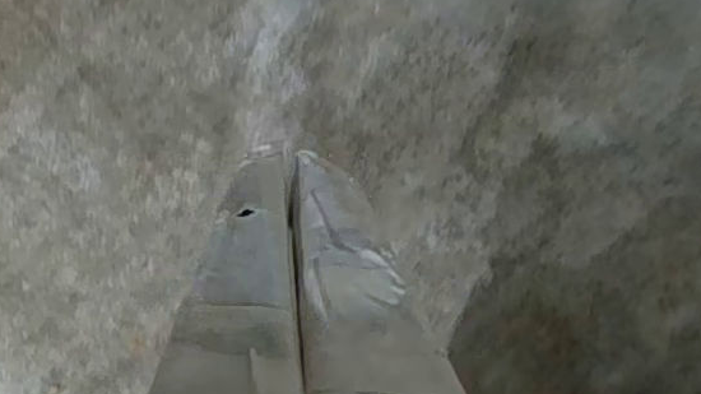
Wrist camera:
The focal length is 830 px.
1. What distance separates the surface at (668, 360) from the camera?
About 23.4 in
2. Give me the range from the camera to the surface at (186, 168).
About 21.1 in
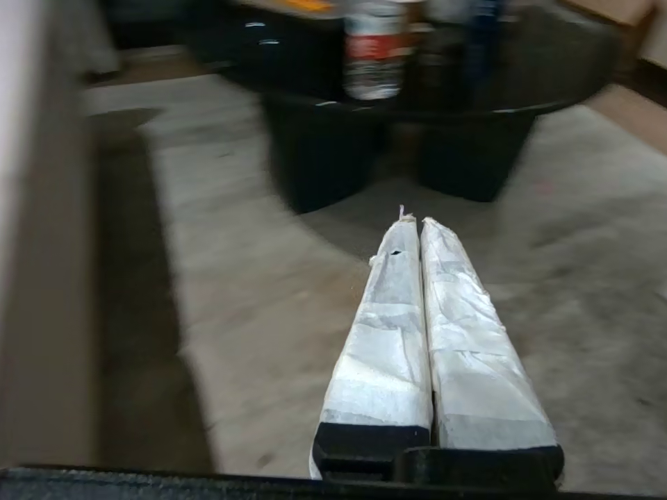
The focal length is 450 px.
3. What distance separates the surface at (658, 362) from the camera?
About 33.4 in
4. Give me the range from the camera to the surface at (85, 328).
About 28.0 in
